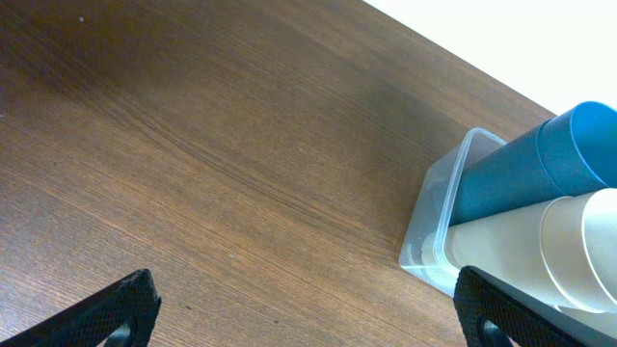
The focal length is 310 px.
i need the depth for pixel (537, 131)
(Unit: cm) 29.5
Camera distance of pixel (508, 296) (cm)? 7.2
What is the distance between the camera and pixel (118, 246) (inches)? 12.5
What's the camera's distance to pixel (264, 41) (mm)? 468
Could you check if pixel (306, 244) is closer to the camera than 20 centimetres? Nope
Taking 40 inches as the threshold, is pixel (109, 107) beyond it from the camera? Nope
